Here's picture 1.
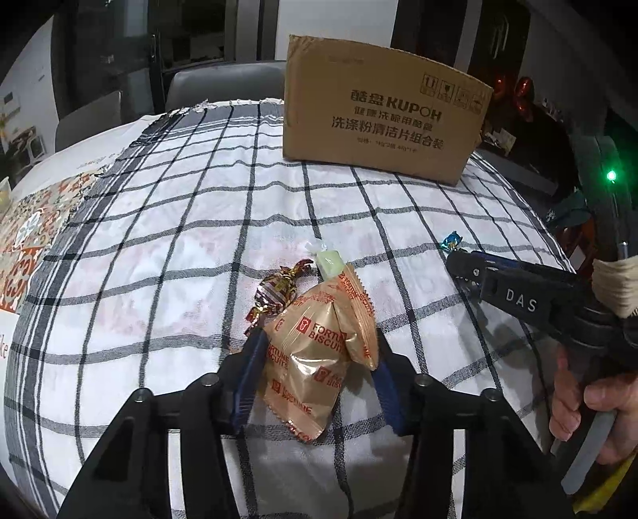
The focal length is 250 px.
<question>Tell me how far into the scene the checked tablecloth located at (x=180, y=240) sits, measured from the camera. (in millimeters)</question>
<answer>~178 mm.</answer>
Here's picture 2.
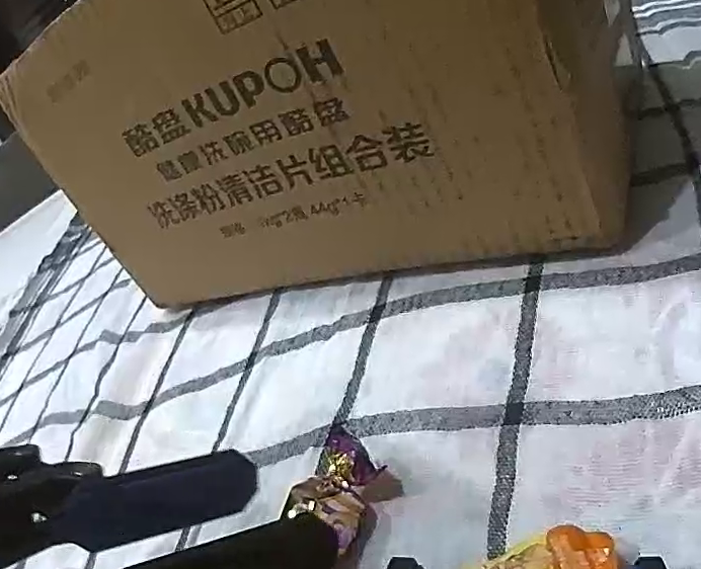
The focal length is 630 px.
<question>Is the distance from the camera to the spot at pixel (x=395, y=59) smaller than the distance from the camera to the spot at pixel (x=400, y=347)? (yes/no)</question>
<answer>Yes.</answer>
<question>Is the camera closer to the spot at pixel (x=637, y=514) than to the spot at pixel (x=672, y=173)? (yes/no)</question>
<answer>Yes.</answer>
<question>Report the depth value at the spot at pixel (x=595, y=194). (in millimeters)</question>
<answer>~175 mm.</answer>
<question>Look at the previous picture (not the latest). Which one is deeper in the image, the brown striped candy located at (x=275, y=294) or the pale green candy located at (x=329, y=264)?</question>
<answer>The pale green candy.</answer>
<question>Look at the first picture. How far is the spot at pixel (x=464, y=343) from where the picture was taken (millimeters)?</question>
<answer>~144 mm.</answer>
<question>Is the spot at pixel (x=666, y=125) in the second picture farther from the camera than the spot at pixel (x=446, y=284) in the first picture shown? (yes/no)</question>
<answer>Yes.</answer>
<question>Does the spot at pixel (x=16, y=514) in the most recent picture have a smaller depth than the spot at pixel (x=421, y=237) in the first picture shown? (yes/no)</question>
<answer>Yes.</answer>
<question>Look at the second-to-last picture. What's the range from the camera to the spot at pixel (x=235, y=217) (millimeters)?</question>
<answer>~199 mm.</answer>
